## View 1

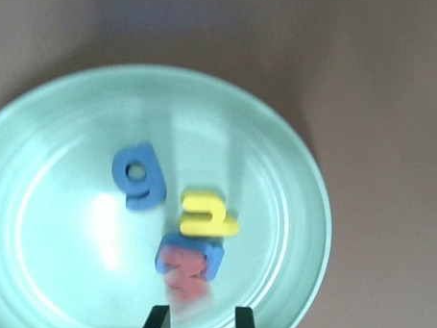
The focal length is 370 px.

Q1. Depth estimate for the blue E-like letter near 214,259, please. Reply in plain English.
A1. It's about 21.7 cm away.

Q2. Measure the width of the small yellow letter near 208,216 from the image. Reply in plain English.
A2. roughly 2.8 cm

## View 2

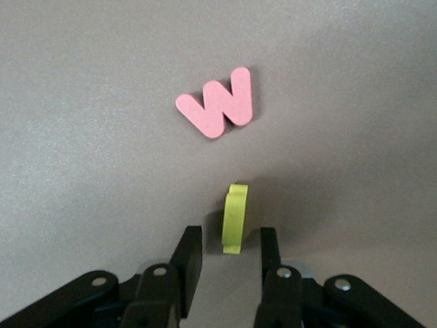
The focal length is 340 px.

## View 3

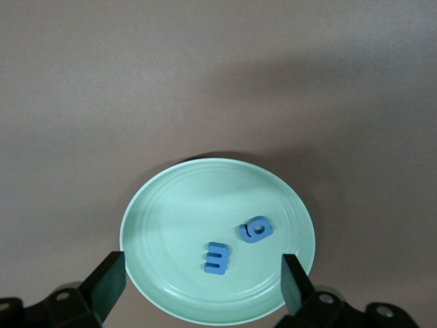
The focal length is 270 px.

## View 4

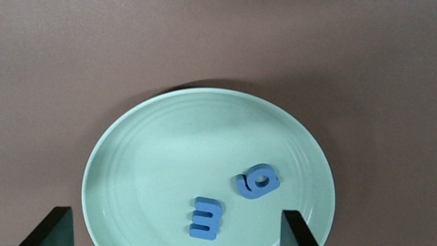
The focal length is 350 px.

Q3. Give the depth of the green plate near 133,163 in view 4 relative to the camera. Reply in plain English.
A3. It's about 29.4 cm away.

